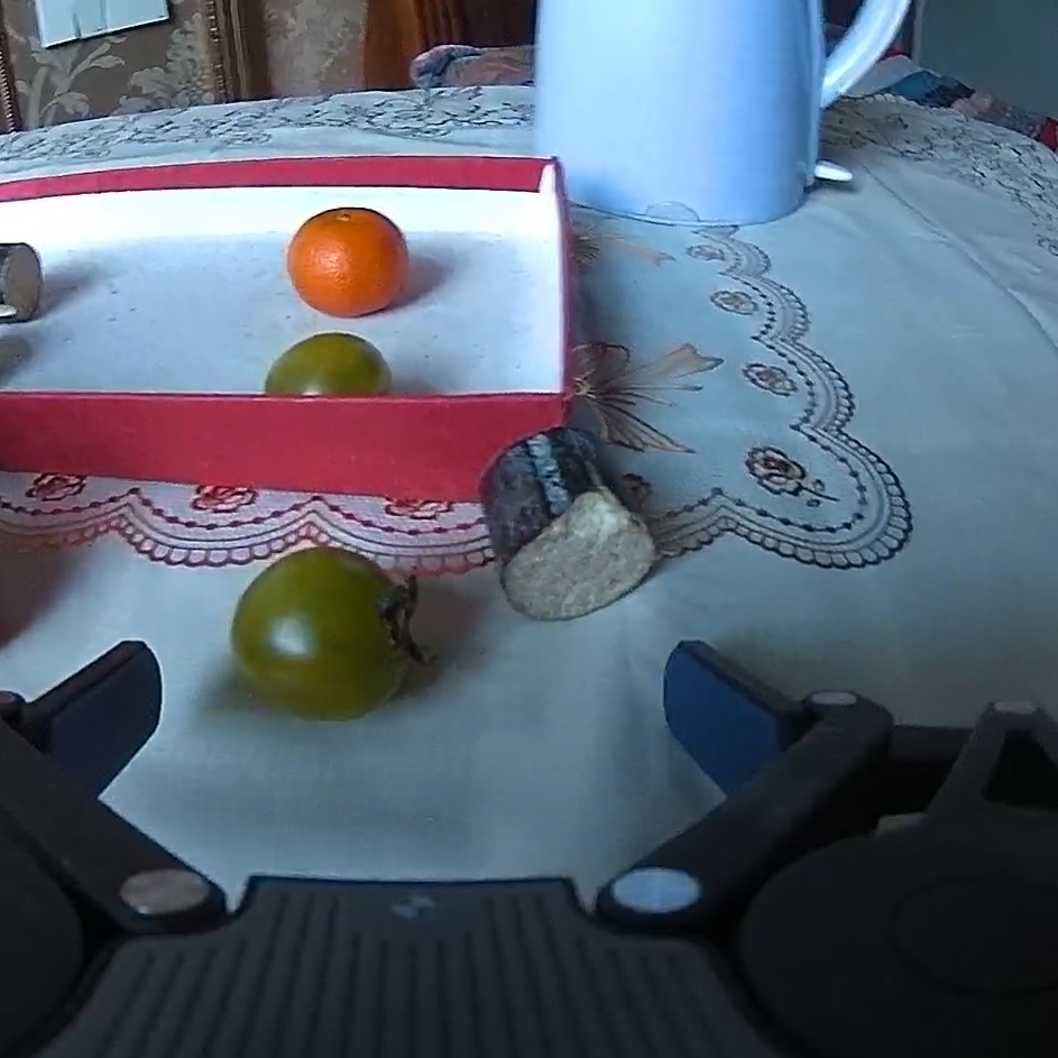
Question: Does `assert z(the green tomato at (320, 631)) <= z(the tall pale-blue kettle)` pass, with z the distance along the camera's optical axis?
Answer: yes

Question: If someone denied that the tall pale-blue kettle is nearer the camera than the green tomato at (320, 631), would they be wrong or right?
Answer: right

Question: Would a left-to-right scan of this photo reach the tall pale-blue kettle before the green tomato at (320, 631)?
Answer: no

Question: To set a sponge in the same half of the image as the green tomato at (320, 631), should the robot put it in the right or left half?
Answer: left

